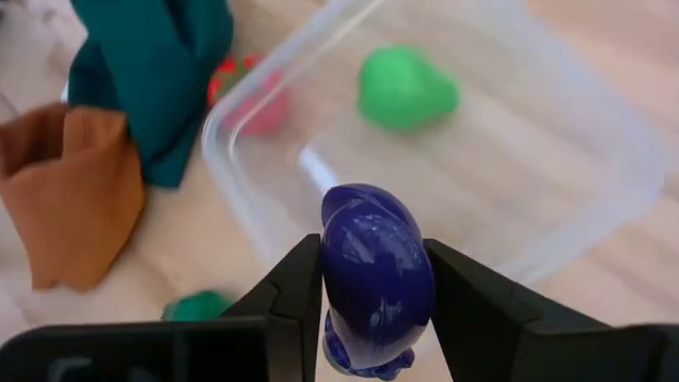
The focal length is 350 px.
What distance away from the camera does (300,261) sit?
0.282 ft

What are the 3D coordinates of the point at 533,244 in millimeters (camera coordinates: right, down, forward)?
(116, 32, 206)

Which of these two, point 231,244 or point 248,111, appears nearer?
point 248,111

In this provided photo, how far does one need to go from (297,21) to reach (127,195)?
0.198 metres

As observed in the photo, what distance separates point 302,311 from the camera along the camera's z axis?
62mm

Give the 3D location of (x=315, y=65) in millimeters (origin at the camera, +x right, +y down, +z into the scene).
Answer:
(-19, -98, 273)

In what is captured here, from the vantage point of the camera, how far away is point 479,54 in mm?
234

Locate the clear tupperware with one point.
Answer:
[596, 202]

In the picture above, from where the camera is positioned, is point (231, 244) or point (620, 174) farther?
point (231, 244)

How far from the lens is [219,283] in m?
0.272

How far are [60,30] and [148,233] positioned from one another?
0.276m

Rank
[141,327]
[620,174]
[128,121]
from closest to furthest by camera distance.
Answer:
1. [141,327]
2. [620,174]
3. [128,121]

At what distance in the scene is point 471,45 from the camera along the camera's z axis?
237mm

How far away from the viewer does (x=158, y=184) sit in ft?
0.962

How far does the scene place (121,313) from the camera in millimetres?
300

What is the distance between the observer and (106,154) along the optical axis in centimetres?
25.7

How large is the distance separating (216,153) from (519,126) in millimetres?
189
